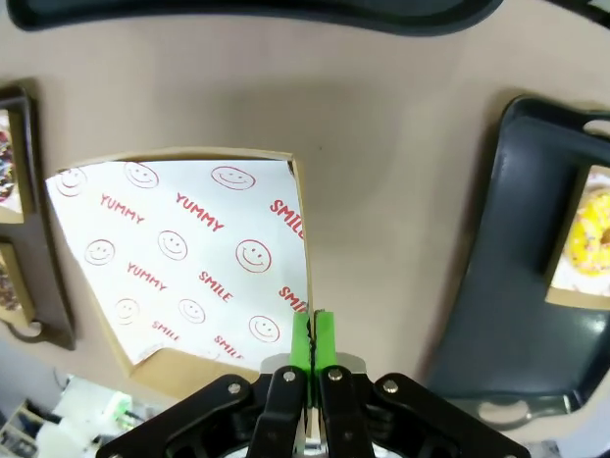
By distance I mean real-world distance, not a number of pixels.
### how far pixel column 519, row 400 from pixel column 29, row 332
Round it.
Around 78 centimeters

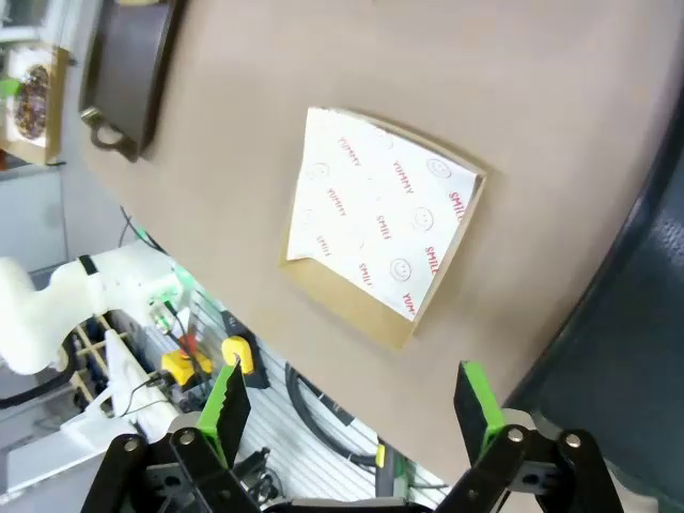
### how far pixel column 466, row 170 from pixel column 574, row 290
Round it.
Around 10 centimeters

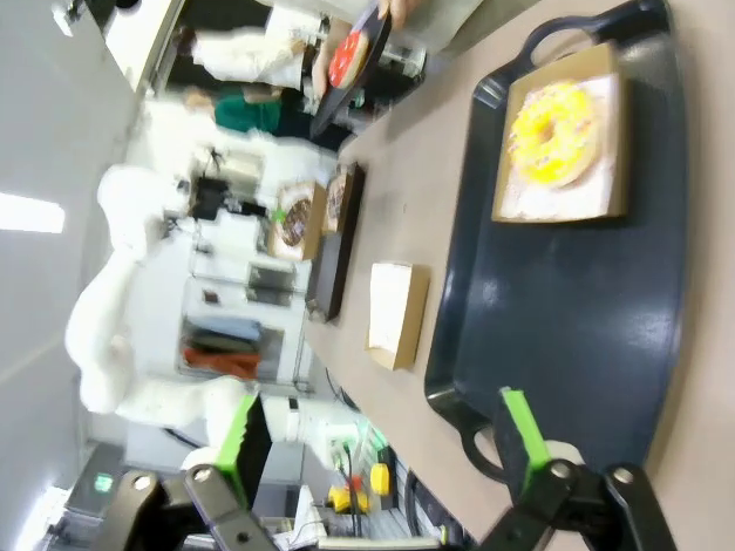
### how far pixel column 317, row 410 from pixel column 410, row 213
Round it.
Around 64 centimeters

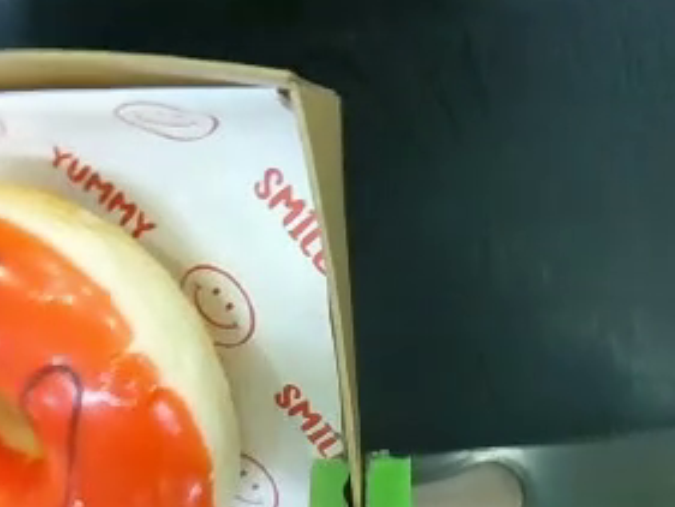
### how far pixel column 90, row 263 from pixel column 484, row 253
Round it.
Around 15 centimeters

